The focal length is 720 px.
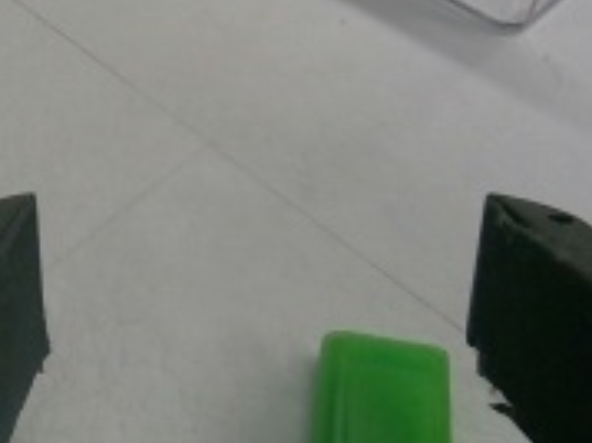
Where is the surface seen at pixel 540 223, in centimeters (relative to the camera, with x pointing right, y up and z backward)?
(3.0, 0.0, -9.5)

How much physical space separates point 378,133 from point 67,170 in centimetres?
8.0

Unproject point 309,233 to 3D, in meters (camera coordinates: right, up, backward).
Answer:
(0.002, -0.003, -0.170)

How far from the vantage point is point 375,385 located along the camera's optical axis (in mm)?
136

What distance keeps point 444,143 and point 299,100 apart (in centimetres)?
3.9

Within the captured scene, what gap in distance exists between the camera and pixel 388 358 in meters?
0.14

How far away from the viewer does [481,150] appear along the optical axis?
18.9cm

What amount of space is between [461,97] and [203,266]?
0.284 ft

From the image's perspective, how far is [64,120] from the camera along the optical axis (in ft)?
0.60

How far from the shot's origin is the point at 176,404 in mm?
143

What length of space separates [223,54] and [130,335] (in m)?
0.09

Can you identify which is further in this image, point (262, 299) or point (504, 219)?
point (262, 299)

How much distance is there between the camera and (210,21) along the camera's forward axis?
0.684 ft

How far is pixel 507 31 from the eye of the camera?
216 mm

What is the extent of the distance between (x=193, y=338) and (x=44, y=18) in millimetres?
112

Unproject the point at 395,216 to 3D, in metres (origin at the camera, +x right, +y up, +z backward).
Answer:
(0.023, 0.001, -0.175)

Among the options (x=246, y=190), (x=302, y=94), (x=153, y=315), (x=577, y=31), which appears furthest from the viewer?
(x=577, y=31)

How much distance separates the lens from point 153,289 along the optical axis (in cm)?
15.7

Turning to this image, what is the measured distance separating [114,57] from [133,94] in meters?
0.02

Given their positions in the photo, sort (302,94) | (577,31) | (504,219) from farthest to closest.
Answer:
(577,31)
(302,94)
(504,219)

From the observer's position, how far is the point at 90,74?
0.629ft

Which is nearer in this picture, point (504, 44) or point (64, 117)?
point (64, 117)

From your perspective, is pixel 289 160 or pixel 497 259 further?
pixel 289 160
